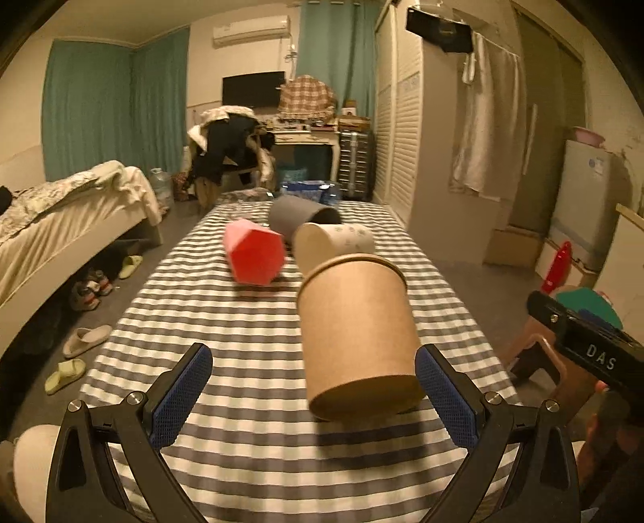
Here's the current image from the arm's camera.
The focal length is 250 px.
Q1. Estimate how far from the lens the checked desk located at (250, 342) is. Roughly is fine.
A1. Around 21 centimeters.

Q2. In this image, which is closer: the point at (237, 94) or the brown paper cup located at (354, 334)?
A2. The brown paper cup located at (354, 334).

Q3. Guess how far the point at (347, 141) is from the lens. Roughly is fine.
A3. Around 207 centimeters.

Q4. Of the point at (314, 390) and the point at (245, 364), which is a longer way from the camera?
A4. The point at (245, 364).

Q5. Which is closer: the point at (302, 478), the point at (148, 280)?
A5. The point at (302, 478).

